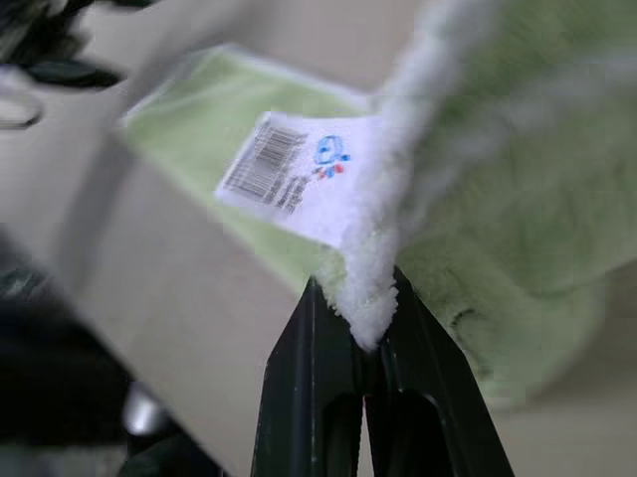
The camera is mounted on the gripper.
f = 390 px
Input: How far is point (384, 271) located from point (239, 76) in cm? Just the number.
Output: 28.1
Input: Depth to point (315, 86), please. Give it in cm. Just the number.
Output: 25.9
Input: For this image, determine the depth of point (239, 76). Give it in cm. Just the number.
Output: 30.6
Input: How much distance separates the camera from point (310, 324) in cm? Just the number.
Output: 6.6
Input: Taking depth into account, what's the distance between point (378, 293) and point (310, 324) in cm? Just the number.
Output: 1.3
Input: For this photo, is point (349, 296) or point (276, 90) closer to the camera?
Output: point (349, 296)
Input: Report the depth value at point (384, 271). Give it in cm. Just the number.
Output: 6.9
